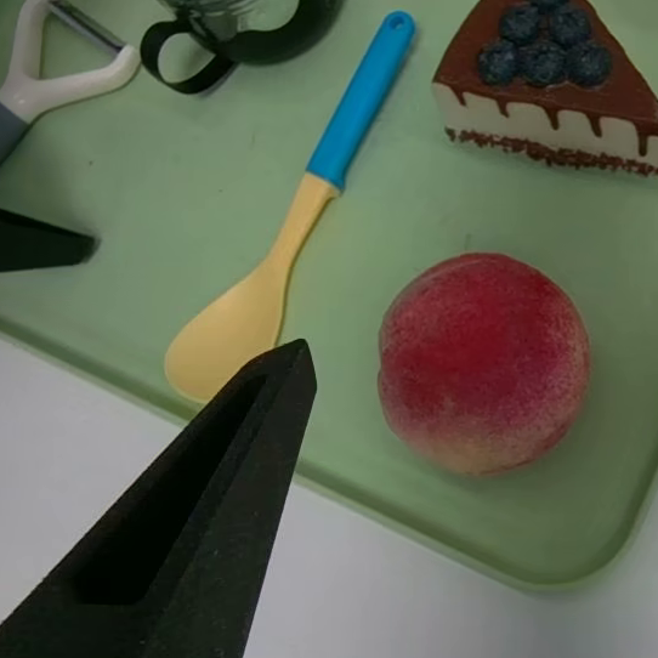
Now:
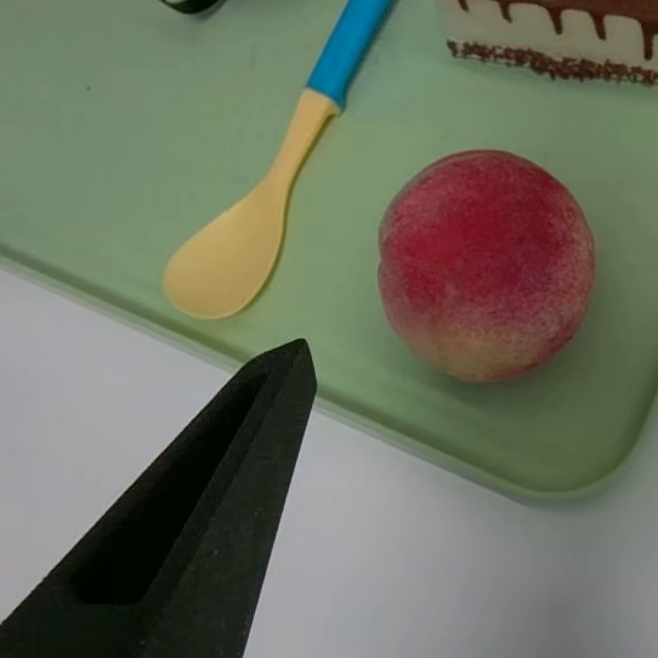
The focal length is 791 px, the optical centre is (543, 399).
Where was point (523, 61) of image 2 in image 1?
[520, 148]
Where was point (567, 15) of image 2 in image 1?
[564, 114]
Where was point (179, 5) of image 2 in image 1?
[179, 85]
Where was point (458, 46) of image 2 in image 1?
[456, 133]
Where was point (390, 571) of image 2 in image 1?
[387, 657]
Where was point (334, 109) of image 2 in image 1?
[333, 192]
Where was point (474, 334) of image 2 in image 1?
[471, 441]
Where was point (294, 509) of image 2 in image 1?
[293, 593]
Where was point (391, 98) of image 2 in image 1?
[390, 182]
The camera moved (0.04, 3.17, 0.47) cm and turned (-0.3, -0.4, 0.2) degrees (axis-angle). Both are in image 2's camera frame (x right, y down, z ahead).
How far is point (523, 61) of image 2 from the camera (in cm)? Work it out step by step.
Same point in image 1: (520, 148)
Lens distortion: small
Corrected for the turn = (520, 148) rotated by (0.3, 0.4, -0.2) degrees = (525, 144)
Disparity in y = 144 - 61 = 83 px
Pixels from centre = 144 - 399 = -255 px
Depth = (focal length × move down - pixels from centre × move ahead) / disparity = (791 × 3.17 - (-255) × 0.47) / 83 = (2507.47 - (-119.85)) / 83 = 2627.32 / 83 = 31.7 cm
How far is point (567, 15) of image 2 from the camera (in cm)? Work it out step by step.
Same point in image 1: (564, 114)
Lens distortion: small
Corrected for the turn = (564, 114) rotated by (0.3, 0.4, -0.2) degrees = (569, 109)
Disparity in y = 109 - 15 = 94 px
Pixels from centre = 109 - 399 = -290 px
Depth = (focal length × move down - pixels from centre × move ahead) / disparity = (791 × 3.17 - (-290) × 0.47) / 94 = (2507.47 - (-136.3)) / 94 = 2643.77 / 94 = 28.1 cm
